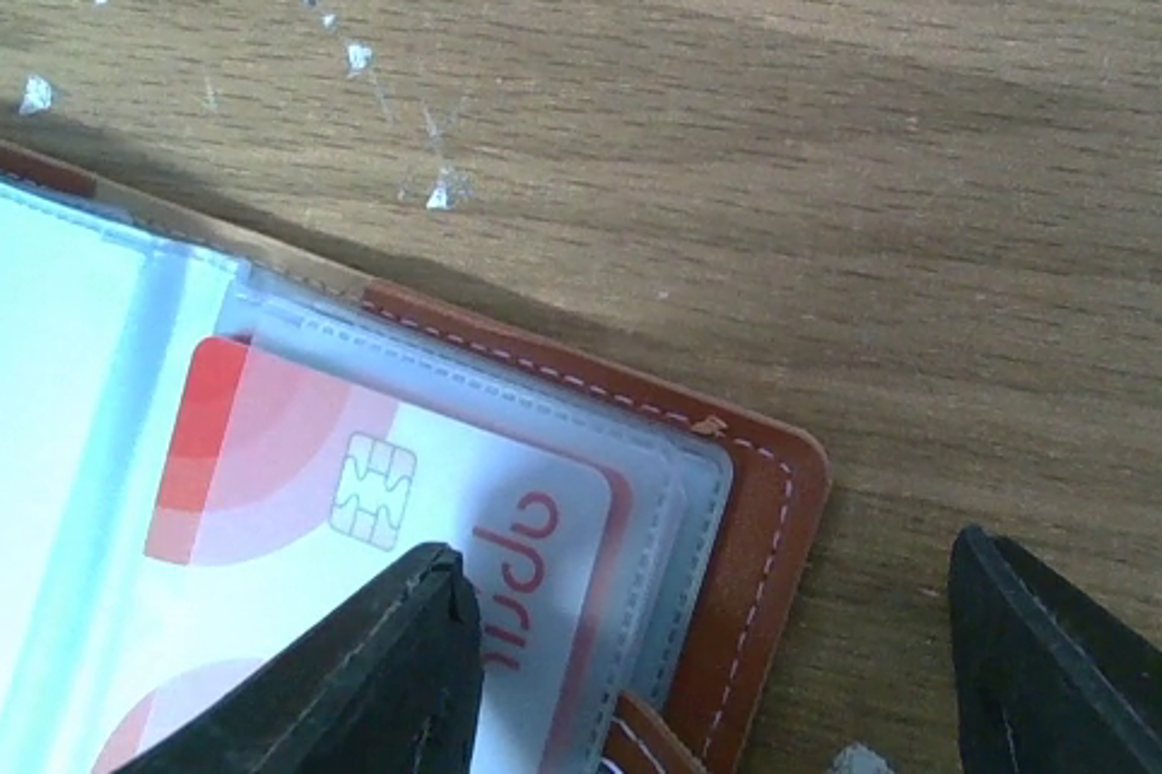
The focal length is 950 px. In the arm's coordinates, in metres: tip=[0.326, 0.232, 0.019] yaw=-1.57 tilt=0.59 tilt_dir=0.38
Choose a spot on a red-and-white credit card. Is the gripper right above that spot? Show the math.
Red-and-white credit card: pixel (348, 461)
Where the gripper would land: (715, 595)
Error right in the picture ~ -0.040 m
Error up in the picture ~ 0.013 m
Picture right, in the arm's axes = (cos(yaw), sin(yaw)) = (cos(-1.57), sin(-1.57)) = (0.001, -1.000)
Picture up, in the arm's axes = (-sin(yaw), cos(yaw)) = (1.000, 0.001)
Move = error right * picture right + error up * picture up = -0.040 * (0.001, -1.000) + 0.013 * (1.000, 0.001) = (0.013, 0.040) m
Goal = tip + move = (0.326, 0.232) + (0.013, 0.040) = (0.339, 0.272) m
Length of the move = sqrt(0.013**2 + 0.040**2) = 0.042 m
Lined up (within 0.02 m)? 0.042 >= 0.02, so no
